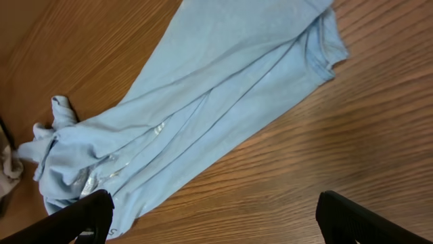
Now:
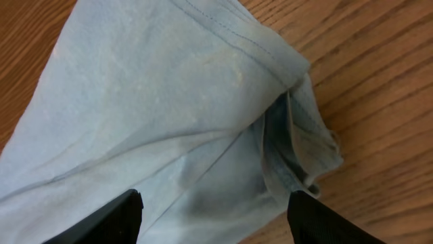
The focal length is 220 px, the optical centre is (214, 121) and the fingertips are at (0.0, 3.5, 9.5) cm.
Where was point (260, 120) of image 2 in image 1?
[304, 36]
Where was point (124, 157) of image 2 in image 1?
[224, 60]
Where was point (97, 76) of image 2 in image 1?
[208, 17]
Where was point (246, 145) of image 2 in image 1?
[295, 52]
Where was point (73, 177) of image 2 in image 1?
[187, 78]
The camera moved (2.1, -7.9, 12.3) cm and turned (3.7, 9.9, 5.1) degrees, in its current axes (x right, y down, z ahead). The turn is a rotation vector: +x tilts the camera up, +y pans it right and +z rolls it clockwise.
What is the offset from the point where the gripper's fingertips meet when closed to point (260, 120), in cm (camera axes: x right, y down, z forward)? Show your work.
Match in image 1: (304, 36)
Lens distortion: small
Without the rotation = (304, 36) rotated by (-3.7, -9.9, -5.1) degrees = (254, 50)
Shift in y = 50 - 120 = -70 px
Pixels from centre = 50 - 121 = -71 px
Depth = (focal length * move down - pixels from centre * move ahead) / shift = (220 * (-7.9) - (-71) * 12.3) / (-70) = (-1738 - (-873.3)) / (-70) = -864.7 / (-70) = 12.4 cm
Right of the camera = (x - centre x) * depth / focal length = (260 - 214) * 12.4 / 220 = 2.6 cm
Down from the camera = (y - centre y) * depth / focal length = (120 - 121) * 12.4 / 220 = -0.1 cm
From the fingertips = (right, down, depth) - fingertips = (2.6, -0.1, 12.4) - (0.0, 3.5, 9.5) = (2.6, -3.6, 2.9) cm
Between the fingers? no
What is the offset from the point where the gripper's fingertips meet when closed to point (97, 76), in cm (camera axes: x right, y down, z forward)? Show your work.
Match in image 1: (208, 17)
Lens distortion: small
Without the rotation = (208, 17) rotated by (-3.7, -9.9, -5.1) degrees = (161, 34)
Shift in x = 161 - 97 = 64 px
Pixels from centre = 161 - 214 = -53 px
Depth = (focal length * move right - pixels from centre * move ahead) / shift = (220 * 2.1 - (-53) * 12.3) / 64 = (462 - (-651.9)) / 64 = 1113.9 / 64 = 17.4 cm
Right of the camera = (x - centre x) * depth / focal length = (97 - 214) * 17.4 / 220 = -9.3 cm
Down from the camera = (y - centre y) * depth / focal length = (76 - 121) * 17.4 / 220 = -3.6 cm
From the fingertips = (right, down, depth) - fingertips = (-9.3, -3.6, 17.4) - (0.0, 3.5, 9.5) = (-9.3, -7.1, 7.9) cm
Between the fingers? no
